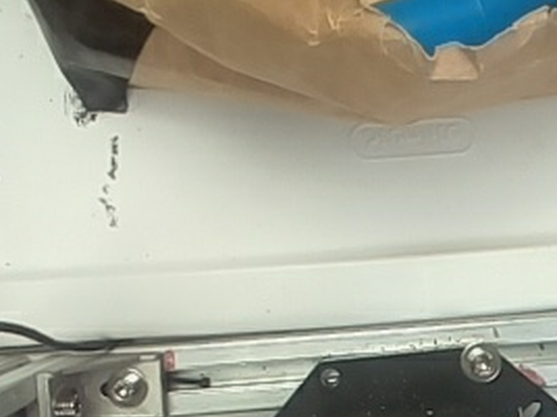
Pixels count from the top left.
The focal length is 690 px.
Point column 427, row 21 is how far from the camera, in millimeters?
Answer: ~254 mm.
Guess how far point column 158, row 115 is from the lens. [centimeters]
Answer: ~29.9 cm.
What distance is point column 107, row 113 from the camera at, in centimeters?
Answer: ~29.9 cm.
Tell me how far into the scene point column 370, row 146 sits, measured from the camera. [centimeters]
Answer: ~28.6 cm.
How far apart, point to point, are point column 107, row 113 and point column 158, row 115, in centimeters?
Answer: ~2.2 cm.
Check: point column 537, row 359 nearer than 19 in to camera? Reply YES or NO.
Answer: YES.
